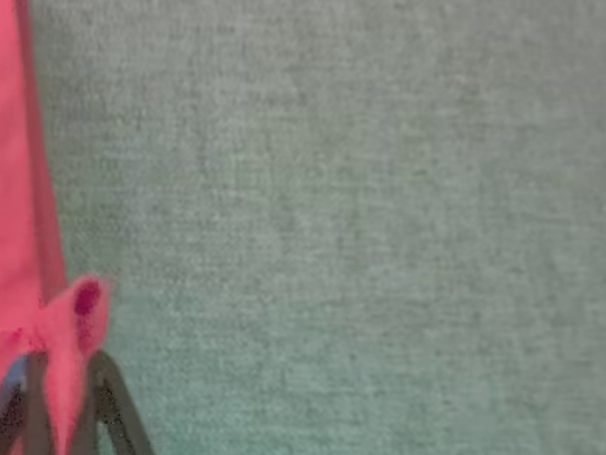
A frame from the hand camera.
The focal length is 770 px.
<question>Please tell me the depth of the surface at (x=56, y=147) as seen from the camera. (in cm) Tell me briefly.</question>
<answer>The camera is separated from the surface at (x=56, y=147) by 13.1 centimeters.</answer>
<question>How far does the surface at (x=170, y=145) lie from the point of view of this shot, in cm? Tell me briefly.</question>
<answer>The surface at (x=170, y=145) appears at a camera distance of 13.8 centimeters.</answer>
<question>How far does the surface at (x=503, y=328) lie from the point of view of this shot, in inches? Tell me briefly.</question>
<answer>The distance from the camera to the surface at (x=503, y=328) is 5.7 inches.</answer>
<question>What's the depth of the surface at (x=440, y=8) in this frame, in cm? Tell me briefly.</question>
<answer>The camera is separated from the surface at (x=440, y=8) by 16.5 centimeters.</answer>
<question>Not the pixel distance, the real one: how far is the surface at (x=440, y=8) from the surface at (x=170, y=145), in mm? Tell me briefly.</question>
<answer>distance from the surface at (x=440, y=8) to the surface at (x=170, y=145) is roughly 60 millimeters</answer>
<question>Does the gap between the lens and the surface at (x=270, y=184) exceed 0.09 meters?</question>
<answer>Yes</answer>
